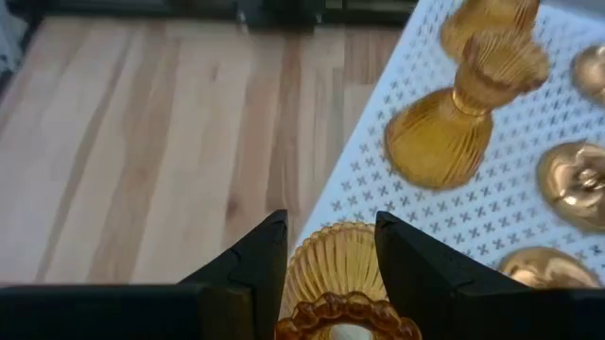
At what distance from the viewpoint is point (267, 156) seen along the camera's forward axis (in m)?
0.373

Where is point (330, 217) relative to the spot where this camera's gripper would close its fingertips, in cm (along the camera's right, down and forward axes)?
(0.8, 1.2, 9.3)

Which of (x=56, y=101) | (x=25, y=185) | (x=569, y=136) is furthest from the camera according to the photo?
(x=56, y=101)

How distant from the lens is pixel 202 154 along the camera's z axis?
374 millimetres

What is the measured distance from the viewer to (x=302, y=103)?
402 mm

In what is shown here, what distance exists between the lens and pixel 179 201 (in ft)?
1.150

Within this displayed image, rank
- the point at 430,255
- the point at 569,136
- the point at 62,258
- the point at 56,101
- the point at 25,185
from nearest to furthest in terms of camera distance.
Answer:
the point at 430,255 → the point at 569,136 → the point at 62,258 → the point at 25,185 → the point at 56,101

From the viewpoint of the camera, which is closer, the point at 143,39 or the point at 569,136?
the point at 569,136

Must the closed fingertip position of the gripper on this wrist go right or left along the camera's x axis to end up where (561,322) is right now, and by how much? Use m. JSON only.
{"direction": "right", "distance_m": 0.021}

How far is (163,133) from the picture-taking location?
1.264 feet

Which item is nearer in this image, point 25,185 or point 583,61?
point 583,61

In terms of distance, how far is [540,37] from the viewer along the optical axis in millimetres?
266

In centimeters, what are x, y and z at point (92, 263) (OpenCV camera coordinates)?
(-22.4, 9.8, 32.3)

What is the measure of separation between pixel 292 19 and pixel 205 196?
0.278m

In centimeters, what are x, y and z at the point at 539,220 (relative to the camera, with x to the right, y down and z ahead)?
(15.9, 3.3, 20.3)

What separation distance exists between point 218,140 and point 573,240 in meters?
0.346

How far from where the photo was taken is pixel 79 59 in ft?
1.413

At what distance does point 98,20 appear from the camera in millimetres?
460

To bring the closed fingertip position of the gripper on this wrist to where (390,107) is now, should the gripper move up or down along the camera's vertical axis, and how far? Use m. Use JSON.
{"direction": "up", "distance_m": 0.069}

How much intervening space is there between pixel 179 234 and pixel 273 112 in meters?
0.186

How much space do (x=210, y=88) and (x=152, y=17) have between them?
0.166 metres

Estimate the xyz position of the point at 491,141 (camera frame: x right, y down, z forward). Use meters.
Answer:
(0.140, -0.023, 0.226)

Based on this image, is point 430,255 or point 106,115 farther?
point 106,115

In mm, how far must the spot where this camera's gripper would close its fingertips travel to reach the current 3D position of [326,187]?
102

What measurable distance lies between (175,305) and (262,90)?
398 millimetres

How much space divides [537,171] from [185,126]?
0.366 meters

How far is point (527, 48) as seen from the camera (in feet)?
0.503
